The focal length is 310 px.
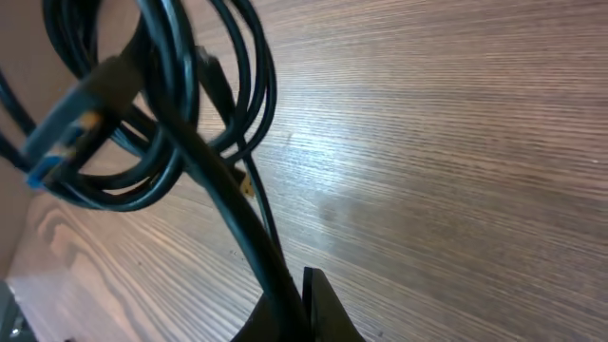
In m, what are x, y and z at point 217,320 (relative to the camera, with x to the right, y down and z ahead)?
(-0.082, 0.147, 0.300)

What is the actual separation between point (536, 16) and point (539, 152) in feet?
0.295

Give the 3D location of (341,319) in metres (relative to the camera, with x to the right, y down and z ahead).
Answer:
(0.008, 0.031, 0.063)

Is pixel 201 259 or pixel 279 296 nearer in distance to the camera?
pixel 279 296

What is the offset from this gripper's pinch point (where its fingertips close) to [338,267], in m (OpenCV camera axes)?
(0.030, 0.040, 0.143)

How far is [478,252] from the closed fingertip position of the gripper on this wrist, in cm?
14.4

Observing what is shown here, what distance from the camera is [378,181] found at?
0.234 metres

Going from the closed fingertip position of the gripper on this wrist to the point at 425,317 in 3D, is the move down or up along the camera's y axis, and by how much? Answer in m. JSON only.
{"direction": "down", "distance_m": 0.060}

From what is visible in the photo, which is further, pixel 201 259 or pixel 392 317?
pixel 201 259

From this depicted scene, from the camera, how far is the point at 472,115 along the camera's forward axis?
20.5 cm

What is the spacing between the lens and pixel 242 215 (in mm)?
64

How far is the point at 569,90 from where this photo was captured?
0.584 ft

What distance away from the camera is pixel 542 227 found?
0.172m

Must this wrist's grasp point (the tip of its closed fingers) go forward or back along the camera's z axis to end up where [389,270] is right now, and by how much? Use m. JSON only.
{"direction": "forward", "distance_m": 0.121}

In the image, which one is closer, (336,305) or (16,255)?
(336,305)

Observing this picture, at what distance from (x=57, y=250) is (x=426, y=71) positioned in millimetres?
678

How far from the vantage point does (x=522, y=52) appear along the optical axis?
19.6 centimetres

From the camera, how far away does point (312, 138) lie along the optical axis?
0.279m

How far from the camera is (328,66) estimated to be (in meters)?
0.286

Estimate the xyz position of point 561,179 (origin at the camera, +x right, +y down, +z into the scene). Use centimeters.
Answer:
(14.7, 0.5, 17.2)

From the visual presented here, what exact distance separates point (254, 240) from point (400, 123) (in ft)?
0.644

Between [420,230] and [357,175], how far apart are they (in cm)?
6.3

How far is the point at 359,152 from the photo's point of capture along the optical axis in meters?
0.248

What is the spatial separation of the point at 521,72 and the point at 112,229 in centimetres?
52.2

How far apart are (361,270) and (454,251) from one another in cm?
6.6

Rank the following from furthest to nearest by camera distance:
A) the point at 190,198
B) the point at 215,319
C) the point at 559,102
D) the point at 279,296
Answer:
the point at 190,198 → the point at 215,319 → the point at 559,102 → the point at 279,296

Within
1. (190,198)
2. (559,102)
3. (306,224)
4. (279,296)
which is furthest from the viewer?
(190,198)
